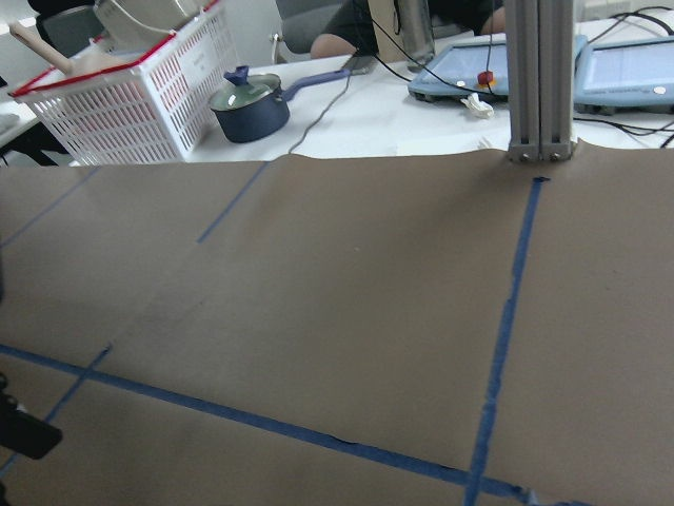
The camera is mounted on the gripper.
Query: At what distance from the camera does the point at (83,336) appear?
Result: The depth is 56.1 centimetres.
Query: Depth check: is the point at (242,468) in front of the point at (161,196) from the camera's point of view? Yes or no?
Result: Yes.
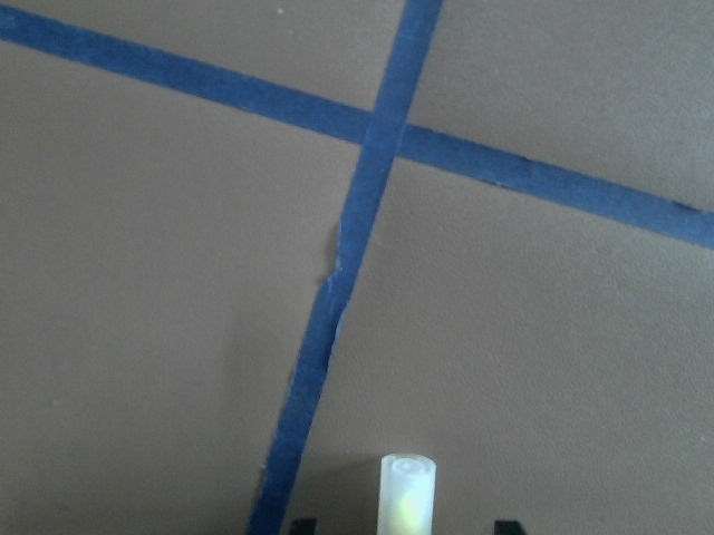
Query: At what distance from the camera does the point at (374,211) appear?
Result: The depth is 15.4 centimetres.
